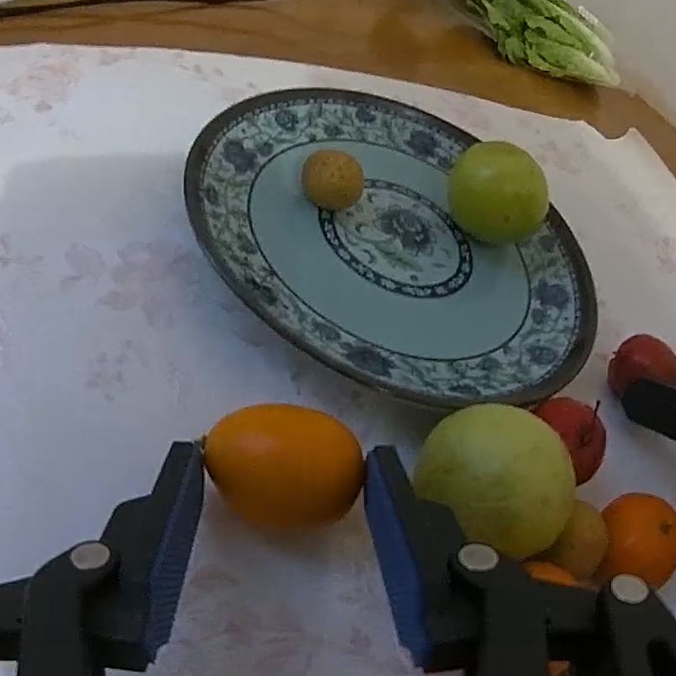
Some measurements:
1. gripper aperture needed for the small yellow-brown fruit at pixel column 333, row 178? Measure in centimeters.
2.5 cm
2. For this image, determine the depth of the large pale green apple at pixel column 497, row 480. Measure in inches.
4.3 in
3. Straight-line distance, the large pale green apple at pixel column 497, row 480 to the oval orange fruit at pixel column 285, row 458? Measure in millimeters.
50 mm
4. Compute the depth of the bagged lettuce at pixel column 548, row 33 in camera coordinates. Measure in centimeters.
42.1 cm
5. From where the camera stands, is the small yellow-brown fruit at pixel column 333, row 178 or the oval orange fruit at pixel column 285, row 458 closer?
the oval orange fruit
